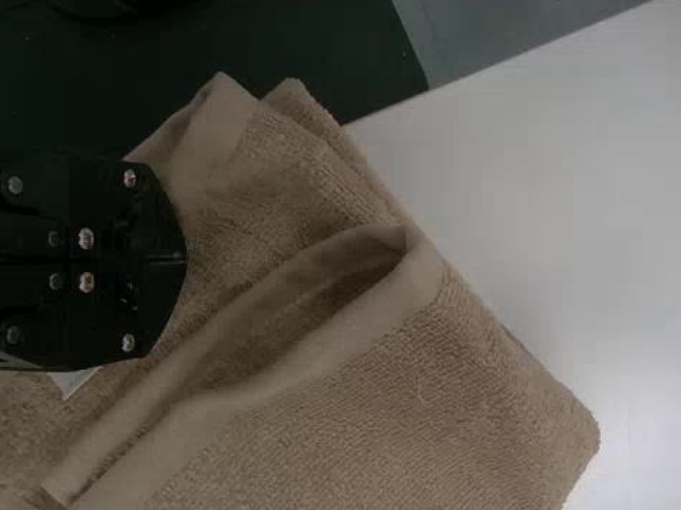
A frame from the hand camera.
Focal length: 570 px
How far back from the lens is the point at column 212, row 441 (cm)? 21.4 centimeters
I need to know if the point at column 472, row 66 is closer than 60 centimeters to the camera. no
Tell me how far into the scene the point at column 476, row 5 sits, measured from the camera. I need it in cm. 122.5 centimeters
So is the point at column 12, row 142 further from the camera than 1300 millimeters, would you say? no
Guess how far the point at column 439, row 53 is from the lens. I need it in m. 1.200 meters
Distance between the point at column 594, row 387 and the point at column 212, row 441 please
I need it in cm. 19.8 centimeters
